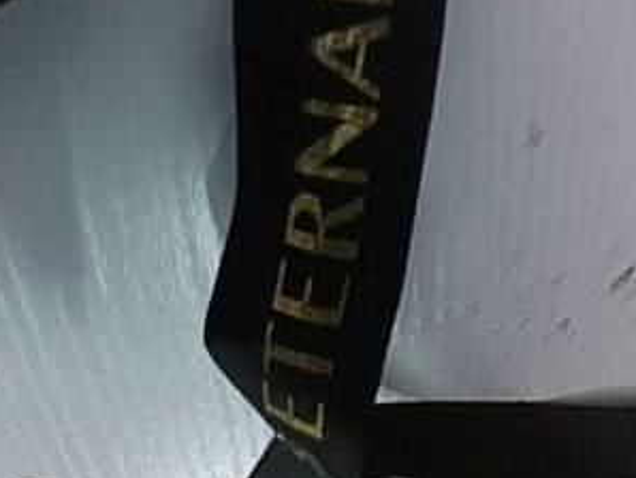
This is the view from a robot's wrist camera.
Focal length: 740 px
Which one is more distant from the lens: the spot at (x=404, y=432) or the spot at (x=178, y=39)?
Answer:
the spot at (x=404, y=432)
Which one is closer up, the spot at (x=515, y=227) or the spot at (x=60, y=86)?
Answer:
the spot at (x=60, y=86)
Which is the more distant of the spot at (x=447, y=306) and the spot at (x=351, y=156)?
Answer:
the spot at (x=447, y=306)
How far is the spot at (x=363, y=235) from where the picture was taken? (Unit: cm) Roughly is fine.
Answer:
9 cm
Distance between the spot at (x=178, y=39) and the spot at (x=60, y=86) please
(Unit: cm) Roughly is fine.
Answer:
2 cm
